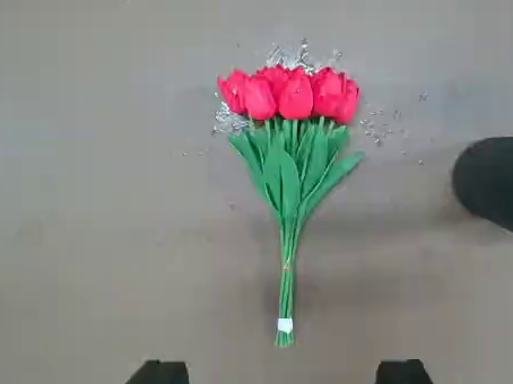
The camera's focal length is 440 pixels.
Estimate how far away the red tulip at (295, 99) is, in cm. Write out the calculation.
Physical span ≈ 5.7 cm
Opposite edges: (295, 69), (295, 119)
Apparent span = 119 − 69 = 50 px
Distance from the camera = focal length × physical span ÷ apparent span = 440 × 5.7 ÷ 50 = 50.2 cm
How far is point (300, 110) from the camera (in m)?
0.474
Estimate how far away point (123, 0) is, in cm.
48.7
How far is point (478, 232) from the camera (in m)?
0.538
